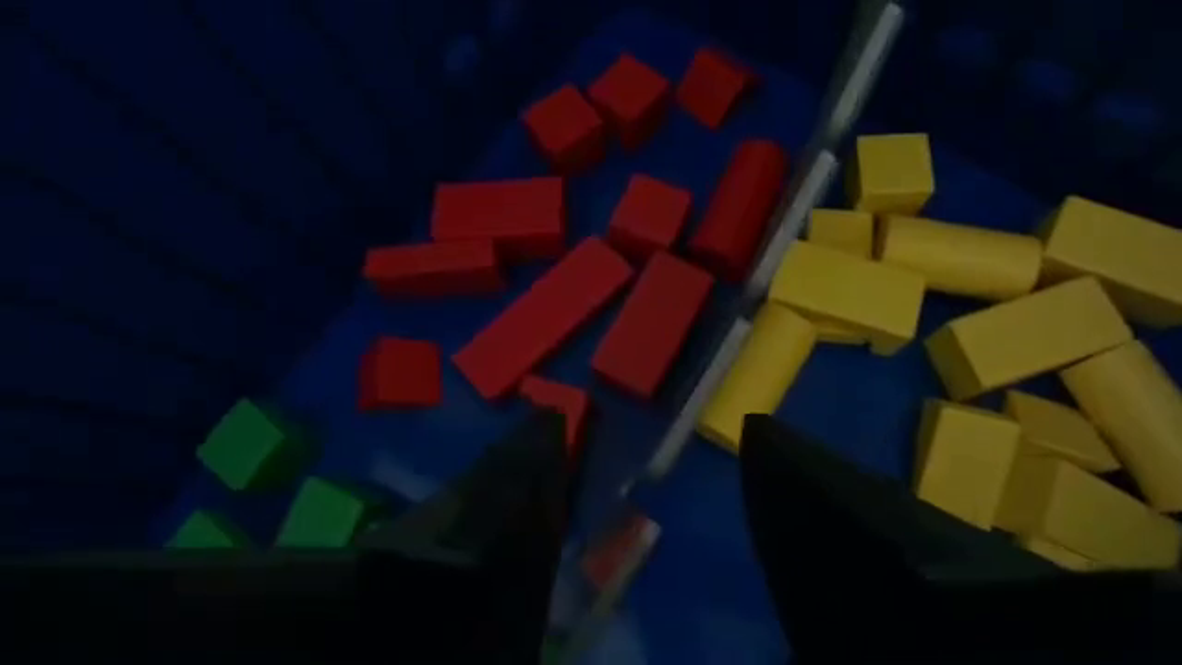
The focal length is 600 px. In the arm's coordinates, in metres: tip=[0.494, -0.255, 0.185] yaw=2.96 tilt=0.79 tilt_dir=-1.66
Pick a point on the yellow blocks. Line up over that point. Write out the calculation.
Yellow blocks: pixel (1000, 333)
Spot straight below the gripper: (657, 530)
Gap right in the picture ≈ 0.138 m
Gap up in the picture ≈ 0.069 m
Picture right, in the arm's axes = (cos(yaw), sin(yaw)) = (cos(2.96), sin(2.96)) = (-0.984, 0.181)
Picture up, in the arm's axes = (-sin(yaw), cos(yaw)) = (-0.181, -0.984)
Move = gap right × picture right + gap up × picture up = 0.138 × (-0.984, 0.181) + 0.069 × (-0.181, -0.984) = (-0.148, -0.043) m
Target = tip + move = (0.494, -0.255) + (-0.148, -0.043) = (0.346, -0.298) m
Distance to move = √((-0.148)² + (-0.043)²) = 0.154 m
Lined up before moving (within 0.02 m)? 0.154 ≥ 0.02, so no
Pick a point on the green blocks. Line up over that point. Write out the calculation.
Green blocks: pixel (250, 444)
Spot straight below the gripper: (657, 530)
Gap right in the picture ≈ -0.177 m
Gap up in the picture ≈ 0.036 m
Picture right, in the arm's axes = (cos(yaw), sin(yaw)) = (cos(2.96), sin(2.96)) = (-0.984, 0.181)
Picture up, in the arm's axes = (-sin(yaw), cos(yaw)) = (-0.181, -0.984)
Move = gap right × picture right + gap up × picture up = -0.177 × (-0.984, 0.181) + 0.036 × (-0.181, -0.984) = (0.168, -0.067) m
Target = tip + move = (0.494, -0.255) + (0.168, -0.067) = (0.662, -0.322) m
Distance to move = √(0.168² + (-0.067)²) = 0.181 m
Lined up before moving (within 0.02 m)? 0.181 ≥ 0.02, so no
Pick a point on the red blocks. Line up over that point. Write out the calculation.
Red blocks: pixel (553, 316)
Spot straight below the gripper: (657, 530)
Gap right in the picture ≈ -0.044 m
Gap up in the picture ≈ 0.092 m
Picture right, in the arm's axes = (cos(yaw), sin(yaw)) = (cos(2.96), sin(2.96)) = (-0.984, 0.181)
Picture up, in the arm's axes = (-sin(yaw), cos(yaw)) = (-0.181, -0.984)
Move = gap right × picture right + gap up × picture up = -0.044 × (-0.984, 0.181) + 0.092 × (-0.181, -0.984) = (0.027, -0.098) m
Target = tip + move = (0.494, -0.255) + (0.027, -0.098) = (0.521, -0.353) m
Distance to move = √(0.027² + (-0.098)²) = 0.102 m
Lined up before moving (within 0.02 m)? 0.102 ≥ 0.02, so no
